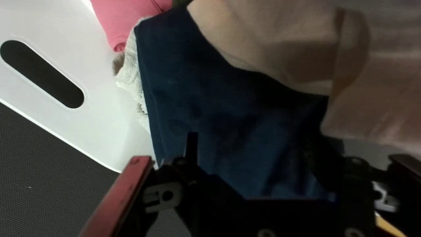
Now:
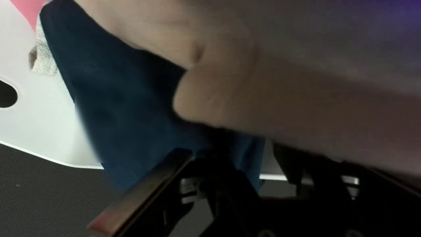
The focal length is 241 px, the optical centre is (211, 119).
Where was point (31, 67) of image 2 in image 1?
[114, 73]
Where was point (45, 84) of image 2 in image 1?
[108, 91]
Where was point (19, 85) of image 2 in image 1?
[87, 89]
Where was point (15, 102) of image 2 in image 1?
[81, 104]
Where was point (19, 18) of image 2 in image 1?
[98, 30]
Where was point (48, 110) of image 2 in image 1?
[107, 115]
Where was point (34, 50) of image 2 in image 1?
[117, 59]
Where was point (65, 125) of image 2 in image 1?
[118, 132]
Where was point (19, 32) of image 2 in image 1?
[96, 42]
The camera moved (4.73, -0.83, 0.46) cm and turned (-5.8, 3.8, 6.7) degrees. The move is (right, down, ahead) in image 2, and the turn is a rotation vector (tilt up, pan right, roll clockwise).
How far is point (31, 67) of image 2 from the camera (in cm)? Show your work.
In image 1: (114, 73)
Lens distortion: small
Without the rotation = (114, 73) rotated by (5.8, -3.8, -6.7) degrees = (86, 59)
Parallax in x = 86 - 31 = 55 px
Pixels from centre = 86 - 211 = -125 px
Depth = (focal length * move right - pixels from centre * move ahead) / parallax = (241 * 4.73 - (-125) * 0.46) / 55 = (1139.93 - (-57.5)) / 55 = 1197.43 / 55 = 21.8 cm
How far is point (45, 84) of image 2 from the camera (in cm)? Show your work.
In image 1: (108, 91)
Lens distortion: small
Without the rotation = (108, 91) rotated by (5.8, -3.8, -6.7) degrees = (83, 78)
Parallax in x = 83 - 45 = 38 px
Pixels from centre = 83 - 211 = -128 px
Depth = (focal length * move right - pixels from centre * move ahead) / parallax = (241 * 4.73 - (-128) * 0.46) / 38 = (1139.93 - (-58.88)) / 38 = 1198.81 / 38 = 31.5 cm
